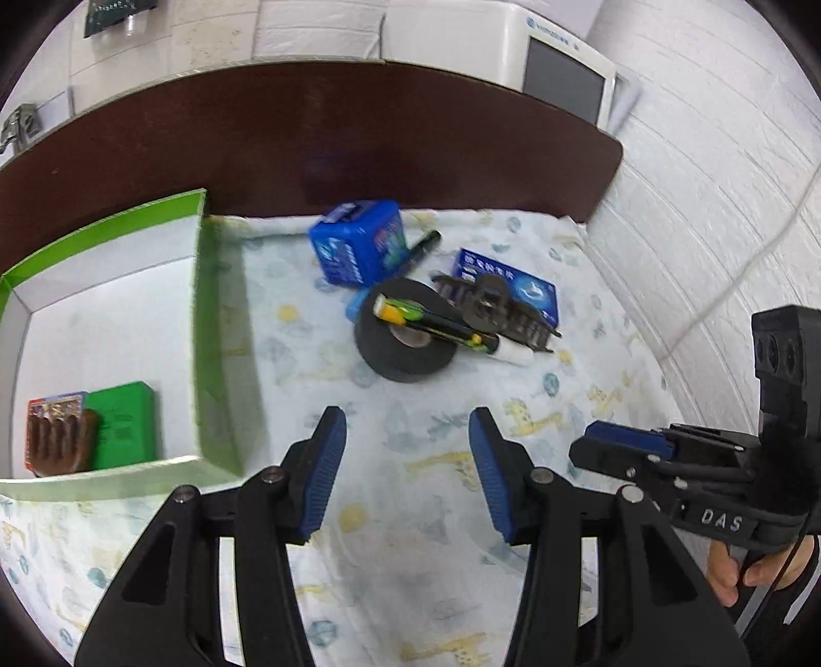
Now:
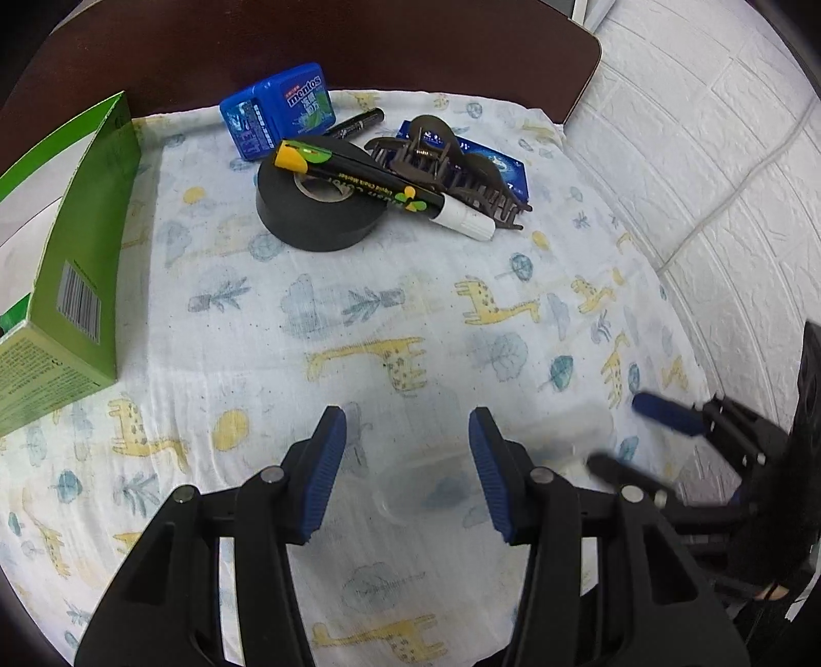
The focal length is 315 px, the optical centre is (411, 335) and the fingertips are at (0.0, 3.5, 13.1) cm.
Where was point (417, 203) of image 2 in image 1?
[481, 347]
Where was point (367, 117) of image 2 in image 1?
[428, 242]
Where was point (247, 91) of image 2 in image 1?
[340, 229]
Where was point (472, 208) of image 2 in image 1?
[518, 342]
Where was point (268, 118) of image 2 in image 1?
[359, 260]
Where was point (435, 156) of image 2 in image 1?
[494, 306]
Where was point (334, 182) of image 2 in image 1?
[421, 332]
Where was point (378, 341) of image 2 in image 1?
[453, 453]
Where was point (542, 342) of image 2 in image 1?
[563, 445]
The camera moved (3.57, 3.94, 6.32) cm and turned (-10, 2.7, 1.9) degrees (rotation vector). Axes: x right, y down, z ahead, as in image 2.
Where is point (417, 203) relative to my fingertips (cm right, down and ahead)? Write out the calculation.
In image 1: (481, 347)
Lens distortion: too large to triangulate
Estimated depth ≈ 16.2 cm
Right of the camera ≈ 0.3 cm
Down from the camera ≈ -7.2 cm
From the fingertips = (right, down, depth) - fingertips = (0.3, -7.2, 16.2) - (0.0, 3.5, 13.1) = (0.3, -10.7, 3.1) cm
Between the fingers? no
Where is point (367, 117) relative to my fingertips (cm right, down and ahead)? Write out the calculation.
In image 1: (428, 242)
Lens distortion: too large to triangulate
Estimated depth ≈ 20.9 cm
Right of the camera ≈ -3.6 cm
Down from the camera ≈ -17.7 cm
From the fingertips = (right, down, depth) - fingertips = (-3.6, -17.7, 20.9) - (0.0, 3.5, 13.1) = (-3.6, -21.2, 7.8) cm
Between the fingers? no
